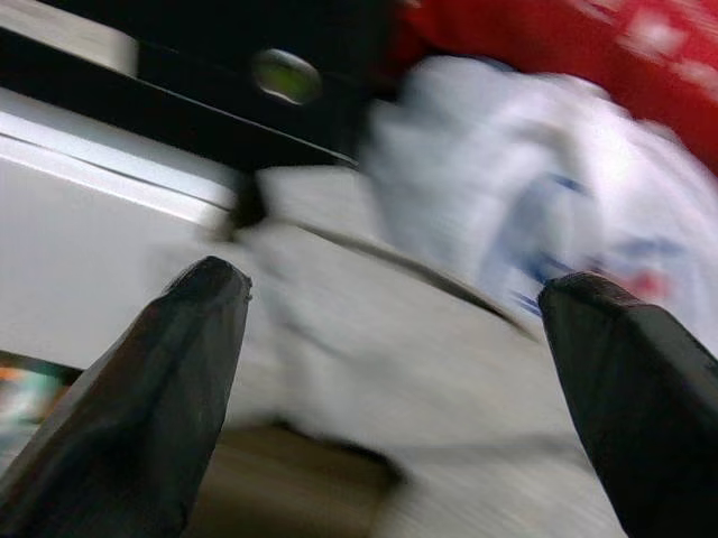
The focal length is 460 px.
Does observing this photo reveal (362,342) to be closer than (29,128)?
Yes

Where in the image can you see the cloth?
(393,370)

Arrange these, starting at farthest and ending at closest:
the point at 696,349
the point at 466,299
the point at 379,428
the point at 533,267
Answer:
the point at 533,267 > the point at 466,299 > the point at 379,428 > the point at 696,349

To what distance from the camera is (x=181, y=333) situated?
0.224ft

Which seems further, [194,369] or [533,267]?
[533,267]

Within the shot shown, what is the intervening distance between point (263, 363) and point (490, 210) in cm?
16.3

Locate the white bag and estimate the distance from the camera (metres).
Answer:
[505,212], 0.268 metres

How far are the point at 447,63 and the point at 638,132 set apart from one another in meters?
0.143

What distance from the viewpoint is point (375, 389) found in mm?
183

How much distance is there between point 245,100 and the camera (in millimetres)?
241

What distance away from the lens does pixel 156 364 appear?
0.062 meters

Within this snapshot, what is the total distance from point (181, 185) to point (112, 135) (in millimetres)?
45

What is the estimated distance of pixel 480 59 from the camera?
0.339 metres

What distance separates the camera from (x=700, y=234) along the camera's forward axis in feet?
0.974

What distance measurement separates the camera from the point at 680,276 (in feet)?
0.904

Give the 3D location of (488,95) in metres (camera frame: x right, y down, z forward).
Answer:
(0.089, -0.115, 0.309)

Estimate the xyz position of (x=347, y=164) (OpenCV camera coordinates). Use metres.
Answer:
(-0.006, -0.058, 0.261)

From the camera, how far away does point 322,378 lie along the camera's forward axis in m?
0.181

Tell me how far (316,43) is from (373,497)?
209mm
